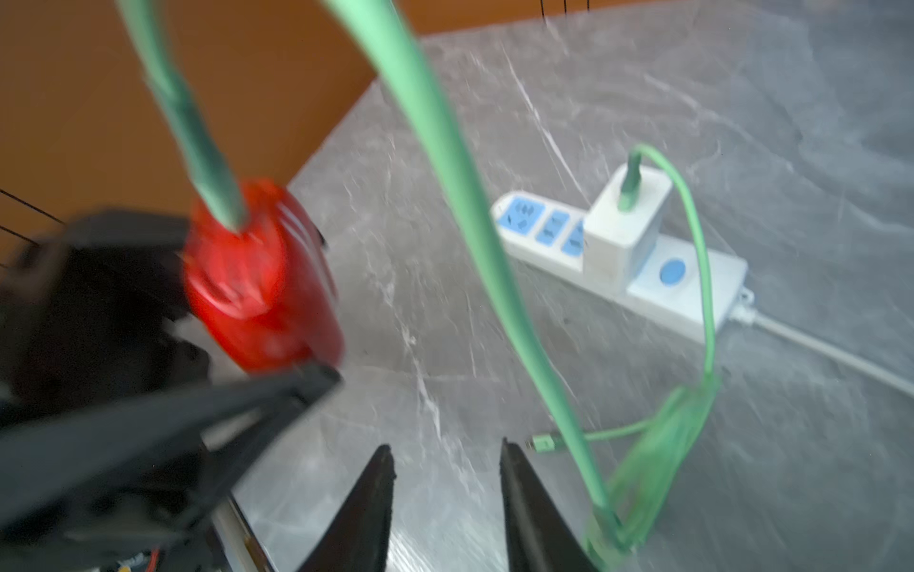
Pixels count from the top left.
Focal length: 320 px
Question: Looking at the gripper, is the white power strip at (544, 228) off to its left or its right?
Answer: Confirmed: right.

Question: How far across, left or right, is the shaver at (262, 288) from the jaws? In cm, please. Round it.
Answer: Best guess: 5 cm to the left.

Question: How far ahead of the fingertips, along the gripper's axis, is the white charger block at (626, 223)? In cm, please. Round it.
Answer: 12 cm in the pointing direction.

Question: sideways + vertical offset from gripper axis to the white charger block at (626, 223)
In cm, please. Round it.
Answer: Move the gripper 10 cm to the right and 3 cm up.

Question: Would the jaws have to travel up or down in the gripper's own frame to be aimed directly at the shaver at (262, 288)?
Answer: To aim directly at the shaver at (262, 288), the end effector must shift, in its own frame, up.

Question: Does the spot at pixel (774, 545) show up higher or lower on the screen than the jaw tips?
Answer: The spot at pixel (774, 545) is lower in the photo.

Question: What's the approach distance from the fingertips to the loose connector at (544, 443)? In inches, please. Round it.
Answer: Approximately 4 in.

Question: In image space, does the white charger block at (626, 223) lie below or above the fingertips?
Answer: The white charger block at (626, 223) appears above the fingertips in the shot.

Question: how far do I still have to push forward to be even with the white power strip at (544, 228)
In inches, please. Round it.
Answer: About 8 in along the axis.

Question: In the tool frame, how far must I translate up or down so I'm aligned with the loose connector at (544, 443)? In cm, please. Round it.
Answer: For the arm to point straight at the loose connector at (544, 443), its up/down shift in the end effector's frame is 11 cm down.

